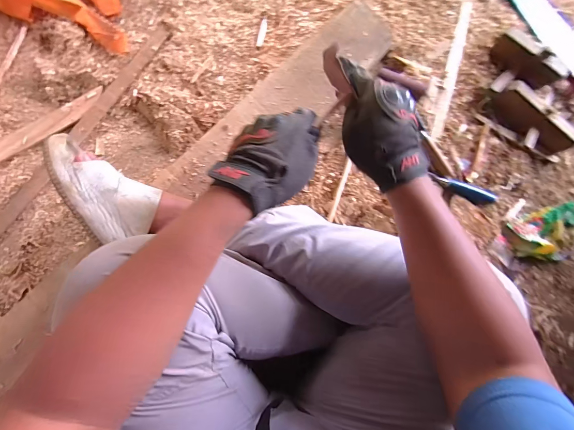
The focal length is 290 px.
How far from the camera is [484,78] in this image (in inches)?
25.38

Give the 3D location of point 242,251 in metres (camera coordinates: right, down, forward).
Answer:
(-0.069, 0.056, 0.440)

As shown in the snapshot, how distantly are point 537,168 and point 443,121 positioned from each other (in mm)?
240

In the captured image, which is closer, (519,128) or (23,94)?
(23,94)

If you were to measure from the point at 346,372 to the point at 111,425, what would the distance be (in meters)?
0.309

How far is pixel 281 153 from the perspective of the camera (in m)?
0.283

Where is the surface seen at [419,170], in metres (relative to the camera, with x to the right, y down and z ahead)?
(0.149, -0.050, 0.332)

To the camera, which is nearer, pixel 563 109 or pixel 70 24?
pixel 70 24

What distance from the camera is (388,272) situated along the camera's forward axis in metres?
0.410

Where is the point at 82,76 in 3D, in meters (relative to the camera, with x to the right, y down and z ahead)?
(-0.407, -0.275, 0.559)

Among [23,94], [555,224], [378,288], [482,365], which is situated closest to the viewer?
[482,365]

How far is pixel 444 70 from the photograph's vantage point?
2.112ft

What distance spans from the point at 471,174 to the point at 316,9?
0.493 metres

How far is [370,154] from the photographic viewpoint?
0.338m

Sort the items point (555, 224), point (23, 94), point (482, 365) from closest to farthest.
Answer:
point (482, 365)
point (23, 94)
point (555, 224)

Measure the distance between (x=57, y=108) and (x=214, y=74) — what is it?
323mm

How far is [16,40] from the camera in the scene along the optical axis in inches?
21.89

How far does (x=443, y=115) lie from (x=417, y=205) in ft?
1.332

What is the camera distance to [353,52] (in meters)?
0.583

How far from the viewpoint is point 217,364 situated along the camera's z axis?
34.3 centimetres

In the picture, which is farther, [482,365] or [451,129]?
[451,129]

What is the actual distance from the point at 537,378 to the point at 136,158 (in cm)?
67.4

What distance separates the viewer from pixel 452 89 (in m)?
0.637
